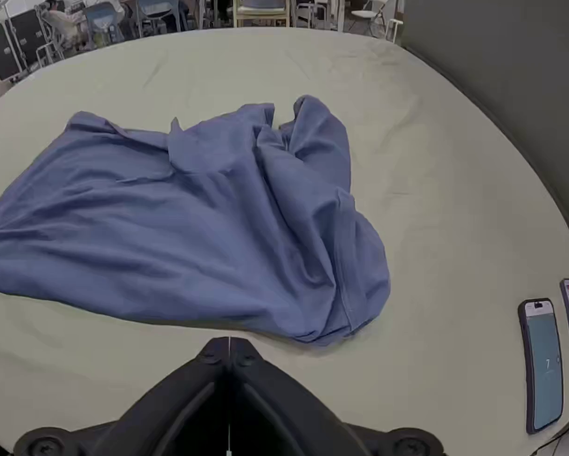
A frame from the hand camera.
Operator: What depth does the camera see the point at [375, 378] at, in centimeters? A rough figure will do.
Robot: 20 cm
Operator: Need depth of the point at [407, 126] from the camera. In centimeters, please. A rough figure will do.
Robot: 46 cm
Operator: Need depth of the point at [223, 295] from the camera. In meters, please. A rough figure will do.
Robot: 0.22 m
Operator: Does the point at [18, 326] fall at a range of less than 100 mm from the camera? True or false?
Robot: false
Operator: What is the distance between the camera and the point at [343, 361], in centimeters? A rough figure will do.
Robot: 20 cm
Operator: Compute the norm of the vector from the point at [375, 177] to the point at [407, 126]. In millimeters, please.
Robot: 199 mm
